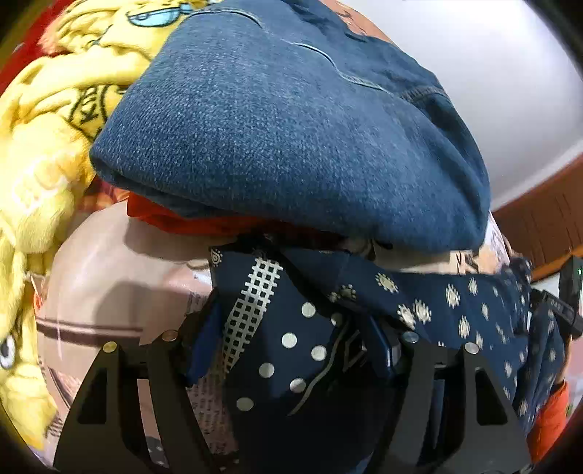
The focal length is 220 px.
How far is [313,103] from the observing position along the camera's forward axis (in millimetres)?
78

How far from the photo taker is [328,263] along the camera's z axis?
9.3cm

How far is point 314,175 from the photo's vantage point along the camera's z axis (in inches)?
2.93

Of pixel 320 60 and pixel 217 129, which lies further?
pixel 320 60

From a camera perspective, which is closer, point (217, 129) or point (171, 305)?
point (217, 129)

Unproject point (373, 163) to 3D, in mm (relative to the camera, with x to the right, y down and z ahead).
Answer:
(32, -28, 82)

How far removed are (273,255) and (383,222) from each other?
51mm

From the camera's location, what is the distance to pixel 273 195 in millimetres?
75

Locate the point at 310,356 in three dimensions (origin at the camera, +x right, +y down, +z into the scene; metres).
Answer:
(0.009, 0.056, 0.092)

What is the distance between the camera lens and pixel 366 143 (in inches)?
3.25

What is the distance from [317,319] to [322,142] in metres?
0.075

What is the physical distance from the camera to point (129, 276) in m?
0.104

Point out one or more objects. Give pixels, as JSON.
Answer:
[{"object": "red garment", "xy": [175, 219]}, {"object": "yellow plush blanket", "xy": [44, 175]}, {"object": "navy patterned garment", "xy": [456, 310]}]

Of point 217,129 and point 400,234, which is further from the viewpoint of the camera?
point 400,234

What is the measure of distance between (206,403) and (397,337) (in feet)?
0.307

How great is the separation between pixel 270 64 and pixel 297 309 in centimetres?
11.1

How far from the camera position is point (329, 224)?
85mm

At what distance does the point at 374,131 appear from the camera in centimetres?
8.8
